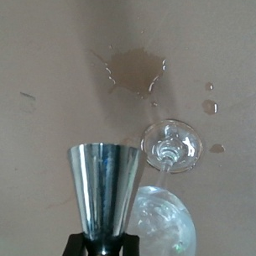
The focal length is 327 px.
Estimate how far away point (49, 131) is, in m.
0.404
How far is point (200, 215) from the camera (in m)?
0.409
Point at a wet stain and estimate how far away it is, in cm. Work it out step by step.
Pixel: (137, 74)
Opposite edges: (108, 76), (164, 71)
Size in the image = √((164 − 108)² + (76 − 71)²) = 56 px
Real size ≈ 6.0 cm
Depth = focal length × real size ÷ size in the image = 327 × 6.0 ÷ 56 = 35.0 cm
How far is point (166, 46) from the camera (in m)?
0.313
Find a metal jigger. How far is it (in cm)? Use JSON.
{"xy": [105, 191], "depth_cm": 15.1}
